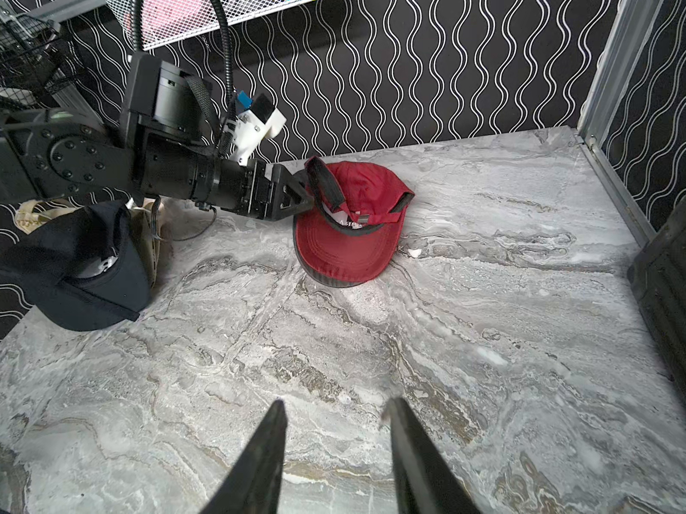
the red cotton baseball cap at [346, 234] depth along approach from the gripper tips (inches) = 15
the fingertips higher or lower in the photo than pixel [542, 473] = higher
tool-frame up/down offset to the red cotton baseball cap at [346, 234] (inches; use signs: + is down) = 4
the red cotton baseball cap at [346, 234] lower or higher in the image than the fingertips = higher
